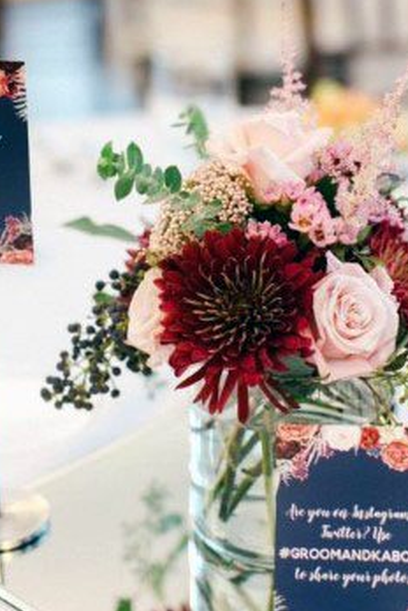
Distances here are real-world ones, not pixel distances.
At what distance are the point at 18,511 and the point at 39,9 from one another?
500 centimetres

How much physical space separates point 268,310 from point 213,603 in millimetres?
278

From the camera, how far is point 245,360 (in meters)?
0.87

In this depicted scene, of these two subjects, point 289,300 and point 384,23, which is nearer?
point 289,300

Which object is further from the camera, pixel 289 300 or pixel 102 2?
pixel 102 2

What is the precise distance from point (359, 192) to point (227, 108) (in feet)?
3.76

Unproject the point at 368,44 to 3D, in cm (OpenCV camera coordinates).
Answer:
(33, -51, 274)

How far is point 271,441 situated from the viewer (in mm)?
981

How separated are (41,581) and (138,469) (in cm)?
19

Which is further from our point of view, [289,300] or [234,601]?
[234,601]

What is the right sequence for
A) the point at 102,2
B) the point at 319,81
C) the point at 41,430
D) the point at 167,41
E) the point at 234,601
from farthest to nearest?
the point at 102,2 > the point at 167,41 > the point at 319,81 > the point at 41,430 > the point at 234,601

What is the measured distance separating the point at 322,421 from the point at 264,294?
15 cm

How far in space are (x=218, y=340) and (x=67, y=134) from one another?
1275 mm

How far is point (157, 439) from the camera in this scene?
1.31m

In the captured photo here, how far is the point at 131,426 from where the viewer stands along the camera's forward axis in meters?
1.34

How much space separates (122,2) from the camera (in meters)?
4.05

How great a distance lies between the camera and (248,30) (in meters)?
3.75

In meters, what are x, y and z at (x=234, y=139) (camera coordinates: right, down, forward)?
(0.02, -0.11, 0.94)

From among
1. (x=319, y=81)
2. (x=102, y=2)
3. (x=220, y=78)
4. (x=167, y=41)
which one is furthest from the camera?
(x=102, y=2)

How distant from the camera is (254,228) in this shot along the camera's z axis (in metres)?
0.90

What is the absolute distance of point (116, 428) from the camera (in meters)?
1.34

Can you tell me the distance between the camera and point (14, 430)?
1.34 meters

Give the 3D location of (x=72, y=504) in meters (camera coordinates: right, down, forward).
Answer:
(-0.11, 0.17, 1.20)
